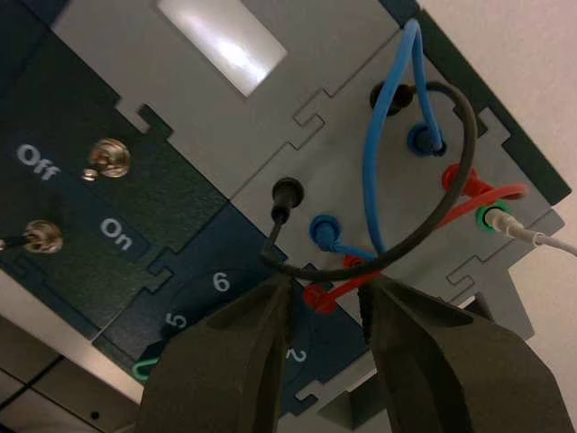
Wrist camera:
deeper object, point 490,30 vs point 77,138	point 490,30
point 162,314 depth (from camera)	19cm
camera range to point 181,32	15cm
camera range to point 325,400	20cm
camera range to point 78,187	17cm
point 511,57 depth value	22cm
